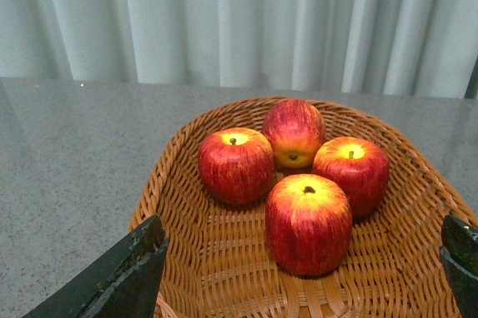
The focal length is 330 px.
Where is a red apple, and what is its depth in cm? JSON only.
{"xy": [354, 162], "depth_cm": 28.2}
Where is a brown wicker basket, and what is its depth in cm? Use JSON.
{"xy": [225, 293], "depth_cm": 23.8}
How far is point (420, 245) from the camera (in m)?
0.259
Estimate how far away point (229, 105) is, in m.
0.400
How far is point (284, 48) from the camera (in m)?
0.648
